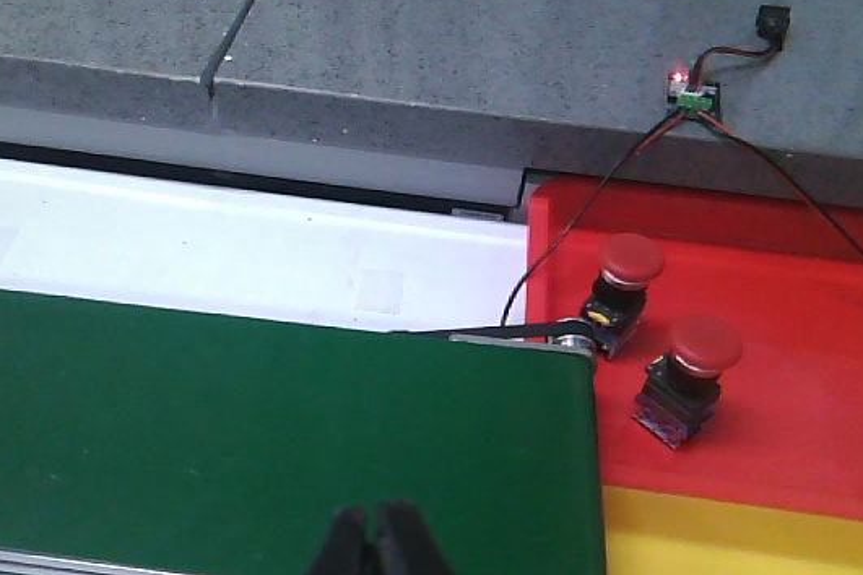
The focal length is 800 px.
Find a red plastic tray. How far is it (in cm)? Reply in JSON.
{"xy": [802, 437], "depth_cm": 47.7}
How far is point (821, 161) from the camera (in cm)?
51.2
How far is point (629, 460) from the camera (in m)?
0.464
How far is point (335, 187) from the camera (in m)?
0.608
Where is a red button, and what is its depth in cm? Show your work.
Position in the image: (707, 345)
Endpoints: (672, 345), (741, 345)
Size in pixels = 741 − 672 = 69 px
Real size ≈ 3.5 cm
Distance from the camera = focal length × real size / size in pixels = 800 × 3.5 / 69 = 40.6 cm
